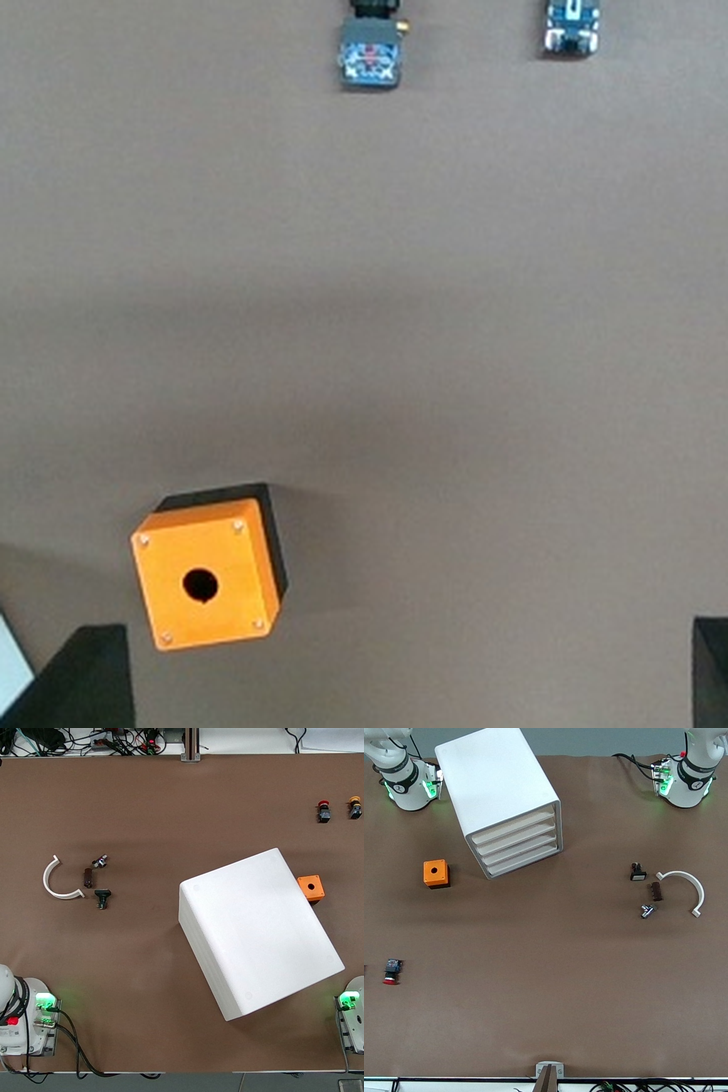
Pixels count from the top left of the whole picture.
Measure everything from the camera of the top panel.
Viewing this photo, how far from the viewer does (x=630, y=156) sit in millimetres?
577

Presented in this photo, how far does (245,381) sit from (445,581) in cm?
19.0

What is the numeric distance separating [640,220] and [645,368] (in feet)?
0.317

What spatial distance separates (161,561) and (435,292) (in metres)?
0.236

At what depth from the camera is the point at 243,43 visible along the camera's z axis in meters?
0.591

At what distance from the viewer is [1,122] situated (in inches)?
24.44

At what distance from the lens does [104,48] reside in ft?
1.976

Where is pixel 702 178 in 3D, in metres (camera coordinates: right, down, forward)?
(0.213, -0.116, 0.575)

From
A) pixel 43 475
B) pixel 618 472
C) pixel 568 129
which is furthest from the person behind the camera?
pixel 43 475

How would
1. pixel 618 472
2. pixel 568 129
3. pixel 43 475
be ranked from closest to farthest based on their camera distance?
pixel 568 129 → pixel 618 472 → pixel 43 475

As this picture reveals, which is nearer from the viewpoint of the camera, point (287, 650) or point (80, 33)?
point (80, 33)

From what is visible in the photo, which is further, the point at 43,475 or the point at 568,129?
the point at 43,475

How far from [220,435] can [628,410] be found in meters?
0.269

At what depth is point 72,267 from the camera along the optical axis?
0.637 metres

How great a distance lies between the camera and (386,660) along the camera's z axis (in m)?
0.675

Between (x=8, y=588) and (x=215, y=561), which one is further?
(x=8, y=588)

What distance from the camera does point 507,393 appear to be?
24.47 inches

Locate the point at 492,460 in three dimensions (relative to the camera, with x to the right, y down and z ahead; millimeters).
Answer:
(86, 63, 633)

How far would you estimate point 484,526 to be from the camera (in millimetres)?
644

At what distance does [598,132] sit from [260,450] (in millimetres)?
302

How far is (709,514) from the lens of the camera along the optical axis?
24.56 inches

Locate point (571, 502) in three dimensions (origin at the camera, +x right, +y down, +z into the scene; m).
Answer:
(0.139, 0.092, 0.633)

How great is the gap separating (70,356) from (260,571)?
0.619 feet
